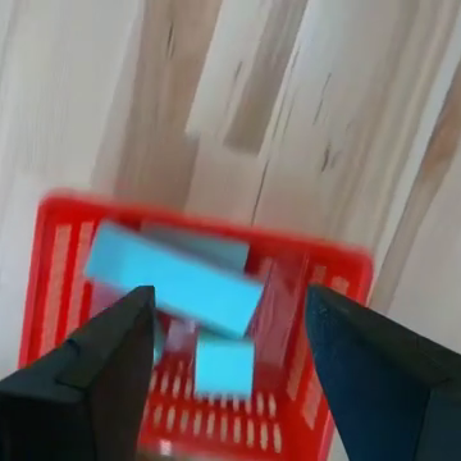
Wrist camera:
the red basket at (x=55, y=295) L/R:
left
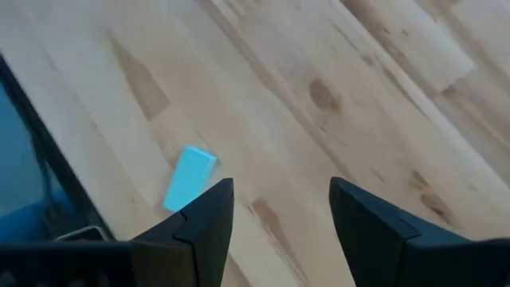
the bar at (x=189, y=177) L/R:
left
